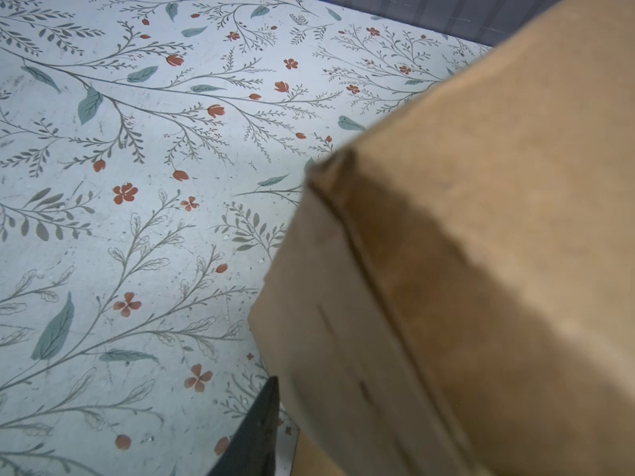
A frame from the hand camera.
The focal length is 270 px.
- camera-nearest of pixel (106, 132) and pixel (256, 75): pixel (106, 132)
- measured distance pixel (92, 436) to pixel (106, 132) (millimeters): 199
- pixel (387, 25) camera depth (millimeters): 374
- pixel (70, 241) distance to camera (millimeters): 180
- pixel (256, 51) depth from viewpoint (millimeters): 297
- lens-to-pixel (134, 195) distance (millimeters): 201
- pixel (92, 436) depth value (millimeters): 141
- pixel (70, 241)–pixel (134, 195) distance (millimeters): 47
